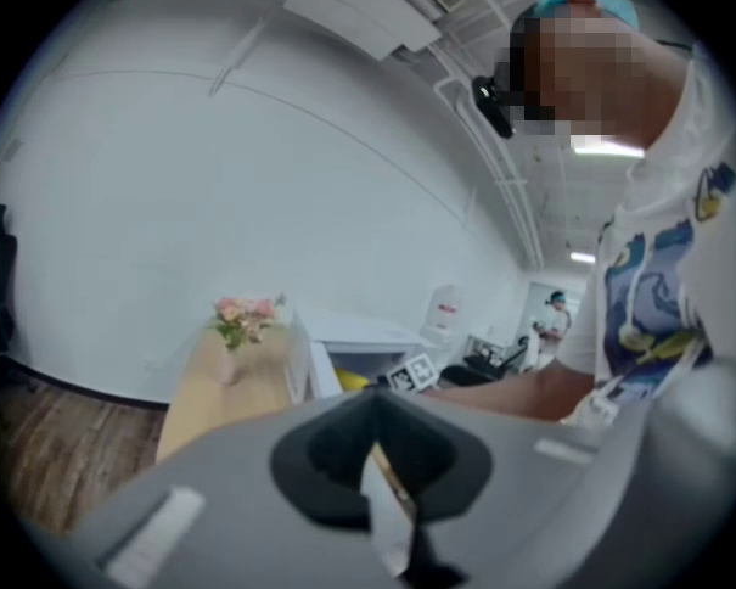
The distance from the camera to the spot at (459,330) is two hundred sixty-one centimetres.
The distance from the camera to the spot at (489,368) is two hundred eleven centimetres.
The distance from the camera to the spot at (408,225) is one hundred fifty-nine centimetres.
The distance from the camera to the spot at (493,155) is one hundred forty-six centimetres.
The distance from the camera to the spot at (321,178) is one hundred seven centimetres.
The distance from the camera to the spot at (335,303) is one hundred thirty-three centimetres.
